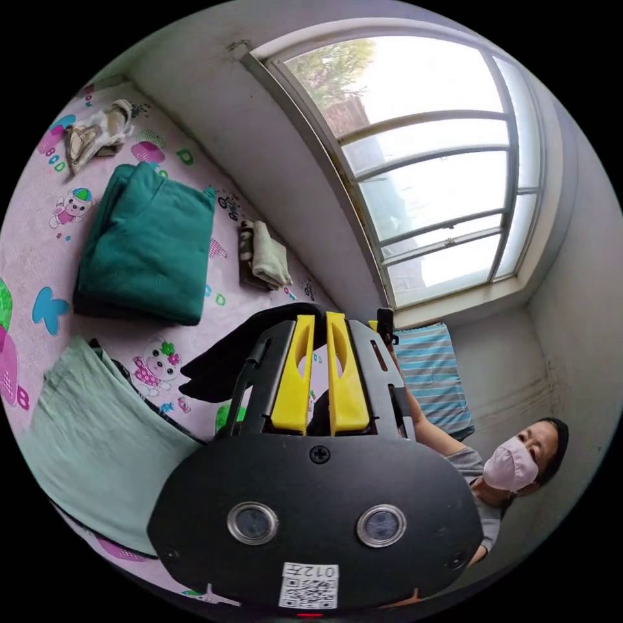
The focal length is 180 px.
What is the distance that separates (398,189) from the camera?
114.3 centimetres

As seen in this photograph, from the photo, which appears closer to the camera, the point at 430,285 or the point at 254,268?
the point at 254,268

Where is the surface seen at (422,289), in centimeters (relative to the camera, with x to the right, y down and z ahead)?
(152.5, -38.7, 223.3)

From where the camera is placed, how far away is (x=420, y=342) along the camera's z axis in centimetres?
212.1

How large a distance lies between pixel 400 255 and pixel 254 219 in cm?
149.1

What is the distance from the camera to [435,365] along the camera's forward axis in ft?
6.240

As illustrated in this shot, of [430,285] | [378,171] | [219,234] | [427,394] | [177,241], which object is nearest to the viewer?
[177,241]

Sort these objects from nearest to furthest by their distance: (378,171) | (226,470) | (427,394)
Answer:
(226,470)
(378,171)
(427,394)

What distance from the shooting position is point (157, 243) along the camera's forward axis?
29.2 centimetres

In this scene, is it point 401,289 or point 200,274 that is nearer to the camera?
point 200,274

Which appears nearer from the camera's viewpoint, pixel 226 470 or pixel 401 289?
pixel 226 470

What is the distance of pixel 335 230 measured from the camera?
3.859 ft

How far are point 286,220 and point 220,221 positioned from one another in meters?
0.497

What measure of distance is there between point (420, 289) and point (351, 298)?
1.164 metres

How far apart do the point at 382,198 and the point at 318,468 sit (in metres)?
1.649

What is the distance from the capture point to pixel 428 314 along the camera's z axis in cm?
232.0

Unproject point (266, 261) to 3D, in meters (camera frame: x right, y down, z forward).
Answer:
(-0.205, -0.249, 0.776)

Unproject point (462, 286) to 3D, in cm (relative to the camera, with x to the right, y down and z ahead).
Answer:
(221.2, -45.0, 212.7)

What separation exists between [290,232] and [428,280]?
1900 millimetres

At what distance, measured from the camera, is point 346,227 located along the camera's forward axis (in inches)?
45.26

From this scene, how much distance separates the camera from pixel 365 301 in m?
1.897

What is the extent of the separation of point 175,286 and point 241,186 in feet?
3.054

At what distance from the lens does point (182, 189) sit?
1.185ft
